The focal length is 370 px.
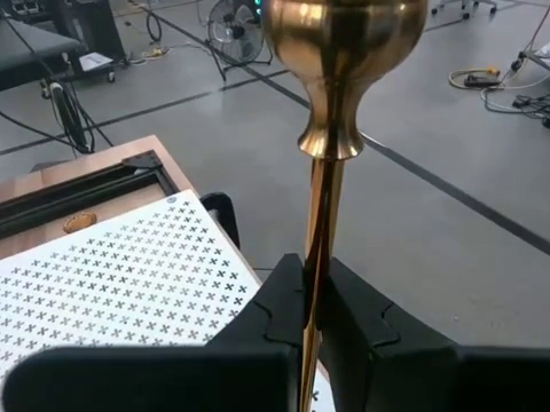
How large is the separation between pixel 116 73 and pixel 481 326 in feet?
10.81

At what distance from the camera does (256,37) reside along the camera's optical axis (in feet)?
10.23

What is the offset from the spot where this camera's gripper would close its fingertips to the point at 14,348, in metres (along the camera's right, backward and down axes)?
(-0.195, -0.153, 0.081)

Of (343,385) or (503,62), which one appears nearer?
(343,385)

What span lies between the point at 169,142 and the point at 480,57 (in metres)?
2.54

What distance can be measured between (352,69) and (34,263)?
34.8cm

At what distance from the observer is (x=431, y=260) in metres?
1.48

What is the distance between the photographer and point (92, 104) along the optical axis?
2.82 m

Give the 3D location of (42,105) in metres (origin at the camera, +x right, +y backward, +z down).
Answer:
(-1.858, -2.992, -0.803)

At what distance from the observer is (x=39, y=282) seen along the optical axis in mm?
307

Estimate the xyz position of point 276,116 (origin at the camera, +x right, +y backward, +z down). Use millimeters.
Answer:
(12, -2486, -594)

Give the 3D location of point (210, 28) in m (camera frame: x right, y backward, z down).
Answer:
(-0.528, -3.065, -1.456)

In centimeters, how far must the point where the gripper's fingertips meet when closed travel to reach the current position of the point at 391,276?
141.9

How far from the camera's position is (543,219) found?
1.60 metres

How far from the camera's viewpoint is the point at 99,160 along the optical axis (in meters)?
0.69

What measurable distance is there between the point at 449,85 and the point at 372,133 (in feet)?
2.90

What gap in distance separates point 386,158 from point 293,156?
0.51m

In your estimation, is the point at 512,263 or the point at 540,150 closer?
the point at 512,263

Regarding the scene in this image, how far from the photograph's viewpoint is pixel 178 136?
7.778 ft

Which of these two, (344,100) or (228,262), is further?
(228,262)

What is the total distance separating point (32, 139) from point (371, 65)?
10.238ft

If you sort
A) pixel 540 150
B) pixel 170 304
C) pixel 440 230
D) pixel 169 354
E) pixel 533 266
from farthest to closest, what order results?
pixel 540 150, pixel 440 230, pixel 533 266, pixel 170 304, pixel 169 354

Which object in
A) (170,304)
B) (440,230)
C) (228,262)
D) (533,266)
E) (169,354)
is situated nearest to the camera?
(169,354)

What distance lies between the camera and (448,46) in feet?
10.72

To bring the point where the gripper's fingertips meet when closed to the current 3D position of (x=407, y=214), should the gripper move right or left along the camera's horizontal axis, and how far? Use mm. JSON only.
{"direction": "right", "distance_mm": 589}

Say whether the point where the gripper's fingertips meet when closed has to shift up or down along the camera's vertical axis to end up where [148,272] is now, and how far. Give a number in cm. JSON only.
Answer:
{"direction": "down", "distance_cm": 3.6}

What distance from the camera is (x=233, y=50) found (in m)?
3.08
